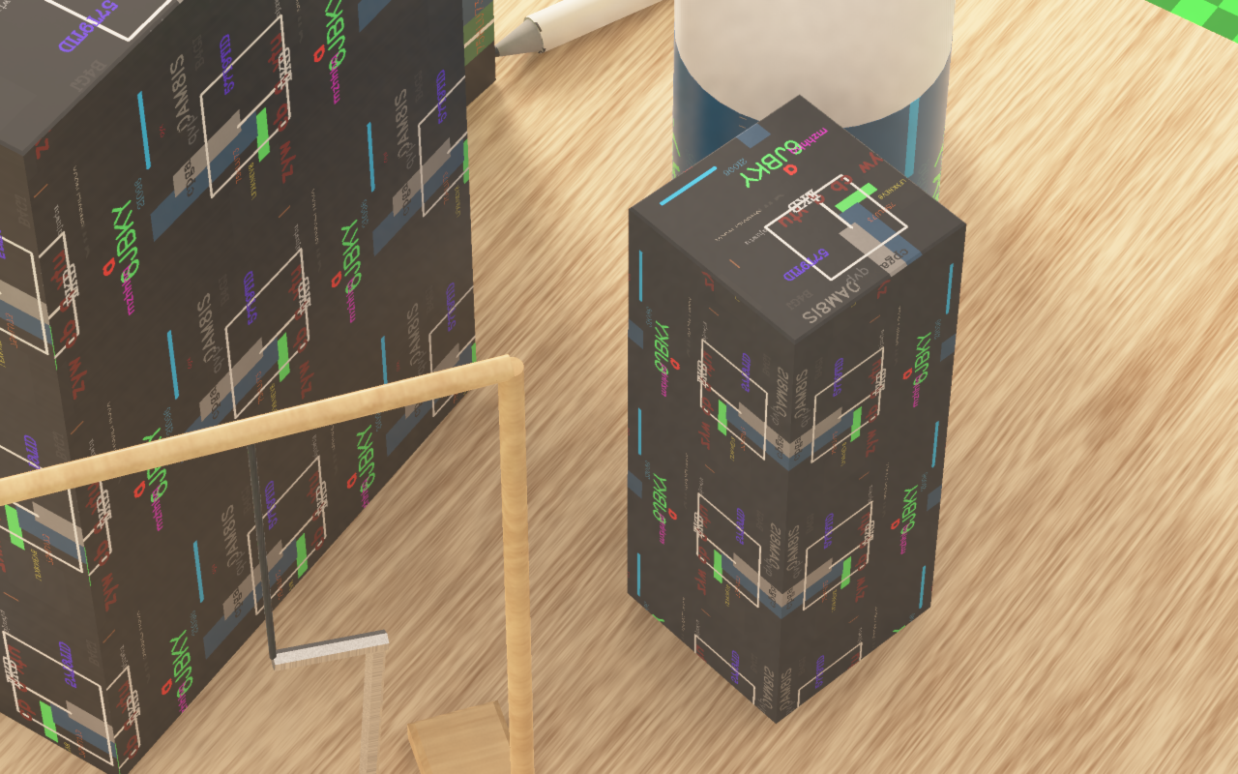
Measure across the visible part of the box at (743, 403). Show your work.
Actual size ≈ 9.9 cm
Edges: (628, 393), (946, 423)
Apparent size = sqrt((946 - 628)^2 + (423 - 393)^2) = 319 px
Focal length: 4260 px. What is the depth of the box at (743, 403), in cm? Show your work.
Depth = focal length * actual size / apparent size = 4260 * 9.9 / 319 = 132.2 cm
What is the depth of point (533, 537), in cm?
141.2
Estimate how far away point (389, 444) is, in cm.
141.3
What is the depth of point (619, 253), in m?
1.49
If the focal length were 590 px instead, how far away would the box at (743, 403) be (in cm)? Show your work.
Depth = focal length * actual size / apparent size = 590 * 9.9 / 319 = 18.3 cm
